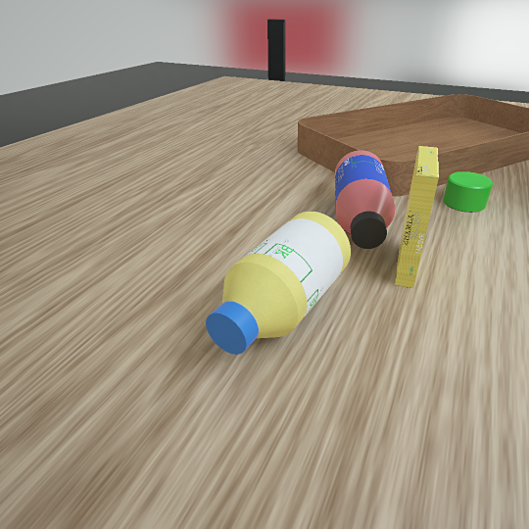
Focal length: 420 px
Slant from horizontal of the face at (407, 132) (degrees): 0 deg
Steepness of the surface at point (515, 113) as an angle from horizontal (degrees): 90 deg
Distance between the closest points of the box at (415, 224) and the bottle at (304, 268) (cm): 4 centimetres
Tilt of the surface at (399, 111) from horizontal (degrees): 90 deg
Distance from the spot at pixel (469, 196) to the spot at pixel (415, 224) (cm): 17 centimetres
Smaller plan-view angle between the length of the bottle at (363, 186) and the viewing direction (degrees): 8 deg
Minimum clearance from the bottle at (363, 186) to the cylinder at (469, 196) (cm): 7 centimetres
